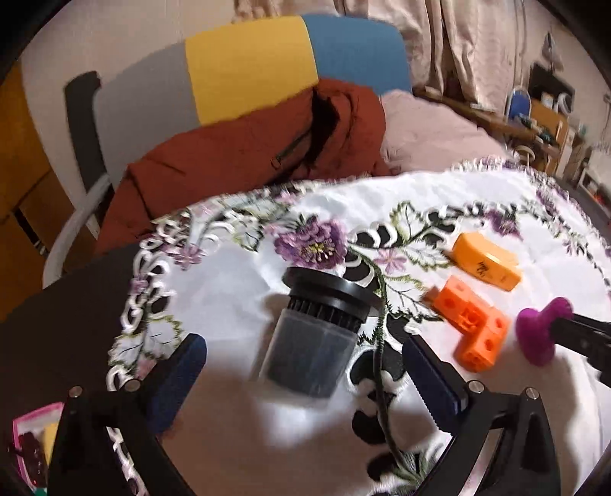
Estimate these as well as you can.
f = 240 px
[INFO] the smooth yellow-orange case at (485, 260) depth value (centimetres): 15
[INFO] lens-to-translucent grey canister at (319, 336) distance (centimetres): 10
[INFO] point-to-point distance the translucent grey canister at (319, 336)–the surface at (480, 339) (centimetres): 11
[INFO] depth reading for the surface at (353, 220) (centimetres): 22
[INFO] the surface at (173, 441) depth (centimetres): 10
[INFO] the surface at (360, 347) range from camera (centimetres): 14
[INFO] camera-to-surface at (237, 136) distance (centimetres): 46
[INFO] sensor-to-surface at (480, 339) distance (centimetres): 11
